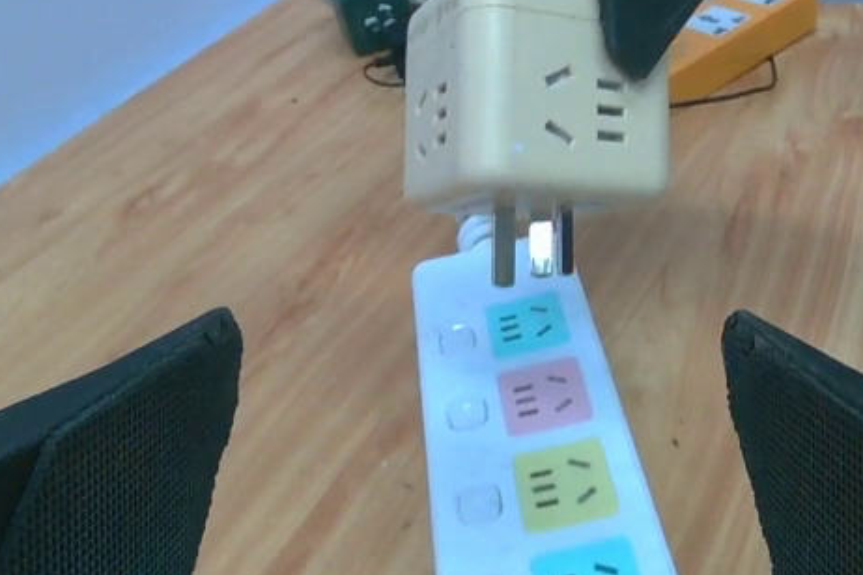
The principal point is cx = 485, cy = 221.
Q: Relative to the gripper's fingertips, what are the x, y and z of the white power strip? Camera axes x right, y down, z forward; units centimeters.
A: [2.4, 9.5, 11.7]
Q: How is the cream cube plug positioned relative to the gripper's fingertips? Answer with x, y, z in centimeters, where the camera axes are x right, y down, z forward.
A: [1.2, -3.9, 3.6]
